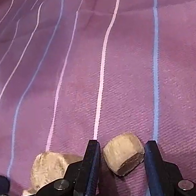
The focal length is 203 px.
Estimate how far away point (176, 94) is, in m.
0.14
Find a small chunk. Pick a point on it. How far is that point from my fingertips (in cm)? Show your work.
Where the fingertips would meet: at (120, 149), depth ≈ 12.9 cm
Small chunk: at (124, 158), depth ≈ 11.0 cm
Ahead = object depth - fingertip depth = 11.0 - 12.9 = -1.9 cm
Right of the fingertips ≈ 0.2 cm
Down from the fingertips ≈ 0.0 cm
Straight-line distance = √(ahead² + right² + down²) = √((-1.9)² + 0.2² + 0.0²) = 1.9 cm
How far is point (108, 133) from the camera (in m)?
0.14
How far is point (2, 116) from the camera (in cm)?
18.6
